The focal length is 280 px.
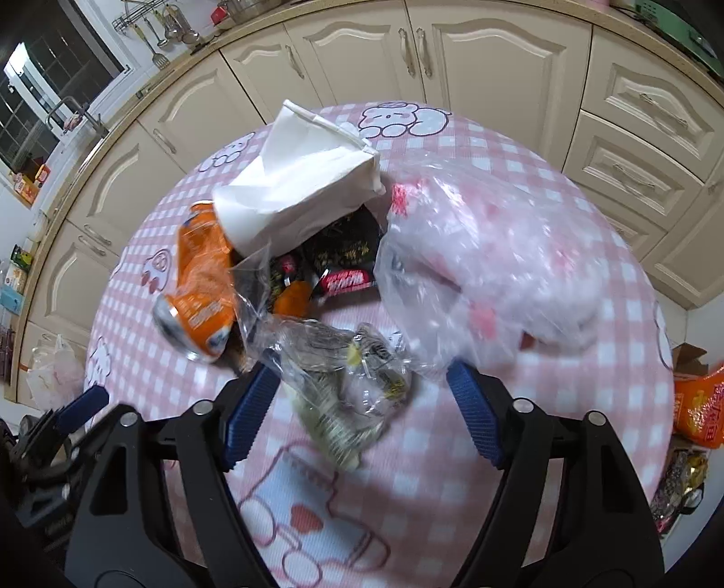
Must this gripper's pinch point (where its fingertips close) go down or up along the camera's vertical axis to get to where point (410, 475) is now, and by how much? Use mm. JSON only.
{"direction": "down", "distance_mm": 56}

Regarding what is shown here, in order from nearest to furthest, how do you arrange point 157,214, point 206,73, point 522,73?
point 157,214 < point 522,73 < point 206,73

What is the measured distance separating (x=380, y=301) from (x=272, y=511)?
0.140m

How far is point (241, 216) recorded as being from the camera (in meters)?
0.129

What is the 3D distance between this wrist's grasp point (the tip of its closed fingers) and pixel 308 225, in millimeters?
75

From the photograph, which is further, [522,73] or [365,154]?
[522,73]

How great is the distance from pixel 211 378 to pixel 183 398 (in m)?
0.035

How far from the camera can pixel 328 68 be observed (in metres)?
0.674

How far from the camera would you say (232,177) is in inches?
9.58

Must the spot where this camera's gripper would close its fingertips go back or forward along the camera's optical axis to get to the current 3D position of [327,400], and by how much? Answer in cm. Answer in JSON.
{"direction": "back", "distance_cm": 2.2}

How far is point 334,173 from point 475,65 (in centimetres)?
61.9

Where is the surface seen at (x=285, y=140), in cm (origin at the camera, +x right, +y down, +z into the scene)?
(-4.4, -7.8, 13.8)

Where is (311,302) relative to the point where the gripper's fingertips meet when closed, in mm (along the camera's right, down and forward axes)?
(-31, -23, 30)

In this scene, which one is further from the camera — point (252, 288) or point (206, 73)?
point (206, 73)

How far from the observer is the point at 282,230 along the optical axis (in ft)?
0.458

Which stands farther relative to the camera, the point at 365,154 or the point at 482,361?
the point at 365,154

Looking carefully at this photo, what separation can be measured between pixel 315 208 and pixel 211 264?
66 mm

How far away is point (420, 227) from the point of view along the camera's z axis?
110 mm

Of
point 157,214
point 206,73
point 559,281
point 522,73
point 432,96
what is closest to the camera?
point 559,281

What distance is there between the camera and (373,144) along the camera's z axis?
203 millimetres

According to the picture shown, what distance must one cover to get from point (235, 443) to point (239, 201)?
112mm

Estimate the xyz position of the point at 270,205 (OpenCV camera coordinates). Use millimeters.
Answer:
(-46, -36, 128)

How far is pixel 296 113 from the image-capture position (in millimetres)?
127

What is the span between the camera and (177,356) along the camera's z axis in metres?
0.173

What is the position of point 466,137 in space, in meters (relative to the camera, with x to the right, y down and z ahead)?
(0.077, -0.107, 0.180)

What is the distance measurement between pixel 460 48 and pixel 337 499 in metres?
0.751

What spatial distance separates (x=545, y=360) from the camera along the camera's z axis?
11.1 cm
